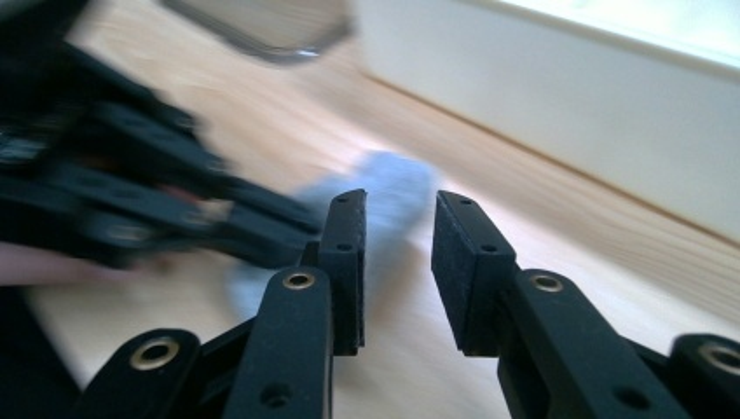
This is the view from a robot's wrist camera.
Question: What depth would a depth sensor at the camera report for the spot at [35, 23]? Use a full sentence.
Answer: From the lens, the spot at [35, 23] is about 119 millimeters away.

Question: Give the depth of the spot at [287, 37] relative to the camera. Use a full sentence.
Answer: In this image, the depth of the spot at [287, 37] is roughly 291 millimeters.

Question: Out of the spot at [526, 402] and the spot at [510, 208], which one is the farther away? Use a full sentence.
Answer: Between the spot at [526, 402] and the spot at [510, 208], the object deeper in the scene is the spot at [510, 208].

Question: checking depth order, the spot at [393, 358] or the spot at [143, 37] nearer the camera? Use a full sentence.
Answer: For the spot at [393, 358] versus the spot at [143, 37], closer to the camera is the spot at [393, 358].

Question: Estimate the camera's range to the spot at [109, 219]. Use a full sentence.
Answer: Relative to the camera, the spot at [109, 219] sits at a depth of 118 millimeters.

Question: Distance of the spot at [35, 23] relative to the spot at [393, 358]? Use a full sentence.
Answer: The Euclidean distance from the spot at [393, 358] to the spot at [35, 23] measures 166 millimeters.

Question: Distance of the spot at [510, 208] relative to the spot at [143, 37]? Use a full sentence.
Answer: A straight line from the spot at [143, 37] to the spot at [510, 208] would be 310 millimeters long.

